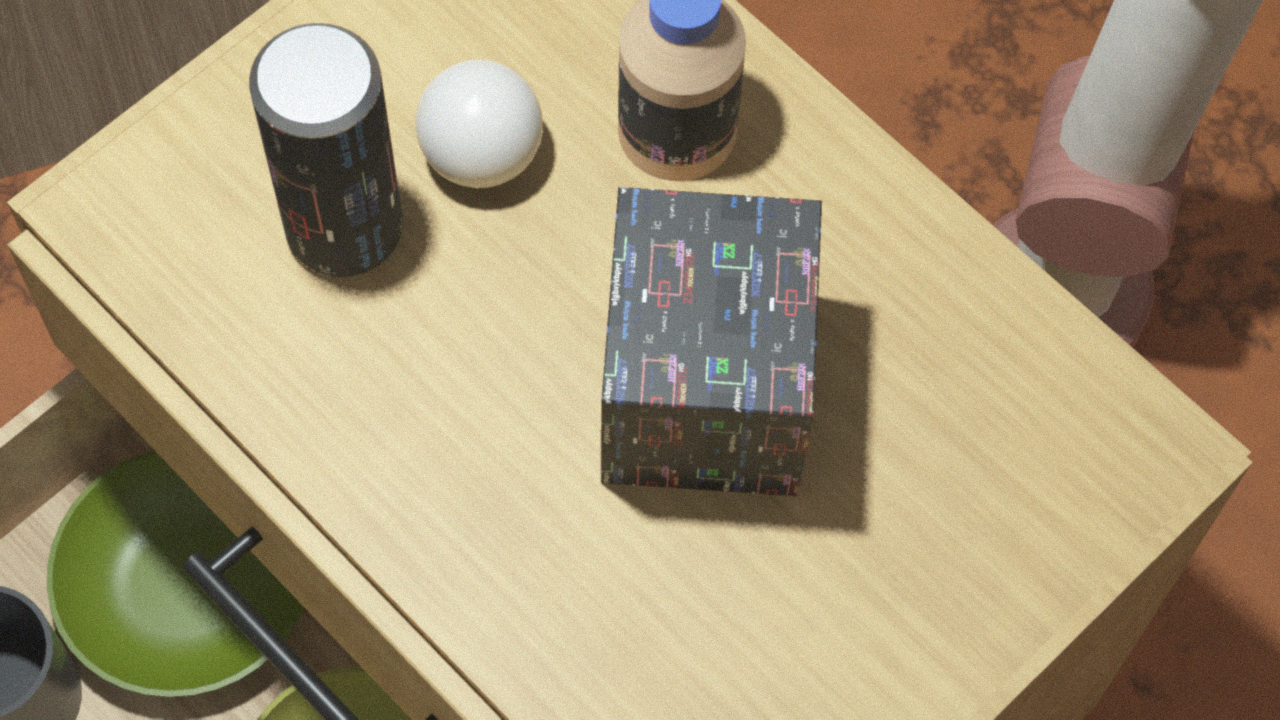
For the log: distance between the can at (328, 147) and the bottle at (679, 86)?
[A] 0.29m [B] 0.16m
B
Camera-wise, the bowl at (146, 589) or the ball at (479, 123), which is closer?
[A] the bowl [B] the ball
B
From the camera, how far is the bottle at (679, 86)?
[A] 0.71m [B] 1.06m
B
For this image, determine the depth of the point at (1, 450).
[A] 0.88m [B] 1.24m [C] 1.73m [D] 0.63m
B
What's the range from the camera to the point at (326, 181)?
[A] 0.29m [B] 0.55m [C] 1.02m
C
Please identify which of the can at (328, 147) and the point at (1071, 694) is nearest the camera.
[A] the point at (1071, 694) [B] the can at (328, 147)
B
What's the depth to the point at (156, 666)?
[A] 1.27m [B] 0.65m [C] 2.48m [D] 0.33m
A
